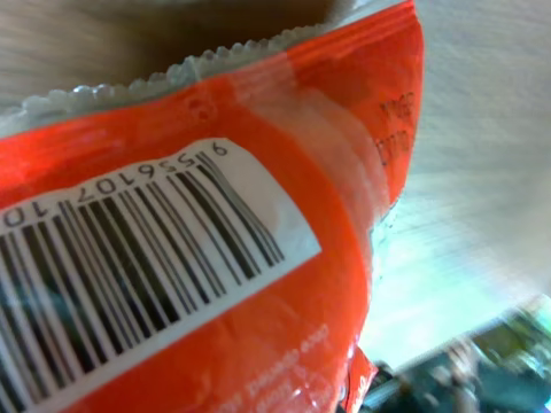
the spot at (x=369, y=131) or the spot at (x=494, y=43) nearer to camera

the spot at (x=369, y=131)

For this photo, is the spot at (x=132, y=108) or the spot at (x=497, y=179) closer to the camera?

the spot at (x=132, y=108)

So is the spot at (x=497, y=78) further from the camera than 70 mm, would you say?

yep

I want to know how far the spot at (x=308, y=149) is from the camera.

72 mm

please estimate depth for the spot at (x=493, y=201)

216 mm

